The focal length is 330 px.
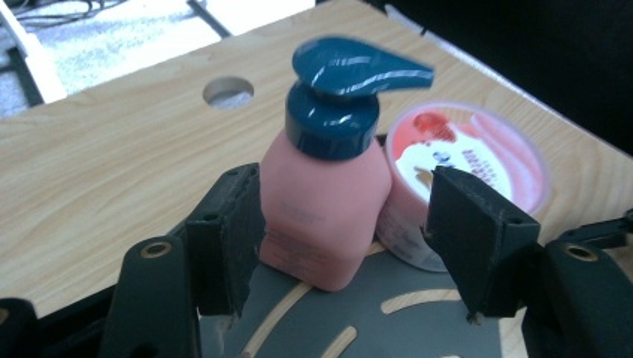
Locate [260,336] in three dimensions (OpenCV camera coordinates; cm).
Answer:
(-3.3, 9.3, 19.2)

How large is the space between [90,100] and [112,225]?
0.148 meters

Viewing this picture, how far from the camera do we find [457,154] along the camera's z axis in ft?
0.637

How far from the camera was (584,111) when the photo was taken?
970mm

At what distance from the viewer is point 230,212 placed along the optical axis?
7.5cm

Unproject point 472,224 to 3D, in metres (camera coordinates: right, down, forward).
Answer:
(0.039, 0.011, 0.081)

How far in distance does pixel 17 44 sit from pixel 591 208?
5.587 feet

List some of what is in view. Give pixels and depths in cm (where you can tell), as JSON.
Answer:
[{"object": "pink-lidded round tub", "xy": [465, 170]}, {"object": "blue cap", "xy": [332, 126], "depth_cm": 12.0}]

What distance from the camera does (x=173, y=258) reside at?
64 mm

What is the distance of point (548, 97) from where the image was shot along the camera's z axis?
103.2 centimetres

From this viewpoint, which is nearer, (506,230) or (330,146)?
(506,230)

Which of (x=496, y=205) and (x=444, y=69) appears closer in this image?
(x=496, y=205)

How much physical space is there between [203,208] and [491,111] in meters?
0.338

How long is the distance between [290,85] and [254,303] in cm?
21.9

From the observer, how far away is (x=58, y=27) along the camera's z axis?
4.561 ft

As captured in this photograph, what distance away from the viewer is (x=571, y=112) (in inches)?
39.38

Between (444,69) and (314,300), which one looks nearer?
(314,300)

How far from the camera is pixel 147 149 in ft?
0.896
